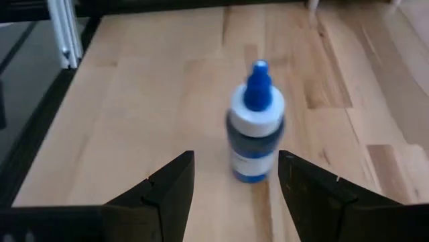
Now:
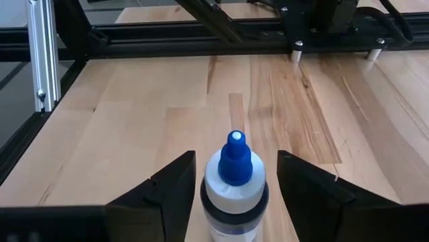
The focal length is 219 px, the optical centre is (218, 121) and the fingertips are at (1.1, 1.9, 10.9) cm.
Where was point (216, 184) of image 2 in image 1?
[241, 110]
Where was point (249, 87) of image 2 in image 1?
[264, 37]
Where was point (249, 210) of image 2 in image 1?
[266, 135]
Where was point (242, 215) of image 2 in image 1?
[261, 139]
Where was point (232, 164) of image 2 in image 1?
[256, 92]
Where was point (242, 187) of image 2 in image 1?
[263, 114]
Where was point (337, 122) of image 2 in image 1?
[351, 69]
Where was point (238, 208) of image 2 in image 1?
[258, 132]
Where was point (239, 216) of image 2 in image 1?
[258, 140]
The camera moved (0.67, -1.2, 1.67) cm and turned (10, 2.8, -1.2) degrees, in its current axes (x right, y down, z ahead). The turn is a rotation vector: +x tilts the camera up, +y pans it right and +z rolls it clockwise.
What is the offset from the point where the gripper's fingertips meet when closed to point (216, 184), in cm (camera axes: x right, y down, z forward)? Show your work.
Same point in image 1: (241, 110)
Lens distortion: small
Corrected for the turn = (241, 110) rotated by (-10, -2.8, 1.2) degrees = (230, 149)
Shift in y = 149 − 184 = -35 px
Pixels from centre = 149 − 121 = 28 px
Depth = (focal length × move down − pixels from centre × move ahead) / shift = (219 × (-1.2) − 28 × 1.67) / (-35) = (-262.8 − 46.76) / (-35) = -309.56 / (-35) = 8.8 cm
Right of the camera = (x − centre x) × depth / focal length = (216 − 218) × 8.8 / 219 = -0.1 cm
Down from the camera = (y − centre y) × depth / focal length = (184 − 121) × 8.8 / 219 = 2.5 cm
From the fingertips = (right, down, depth) − fingertips = (-0.1, 2.5, 8.8) − (1.1, 1.9, 10.9) = (-1.2, 0.6, -2.1) cm
Between the fingers? yes
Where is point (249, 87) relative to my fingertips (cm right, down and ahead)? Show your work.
Same point in image 1: (264, 37)
Lens distortion: small
Corrected for the turn = (264, 37) rotated by (-10, -2.8, 1.2) degrees = (252, 80)
Shift in y = 80 − 87 = -7 px, too small to triangulate
Depth ≈ 27.5 cm
Right of the camera = (x − centre x) × depth / focal length = (249 − 218) × 27.5 / 219 = 3.9 cm
Down from the camera = (y − centre y) × depth / focal length = (87 − 121) × 27.5 / 219 = -4.3 cm
From the fingertips = (right, down, depth) − fingertips = (3.9, -4.3, 27.5) − (1.1, 1.9, 10.9) = (2.8, -6.2, 16.6) cm
Between the fingers? no
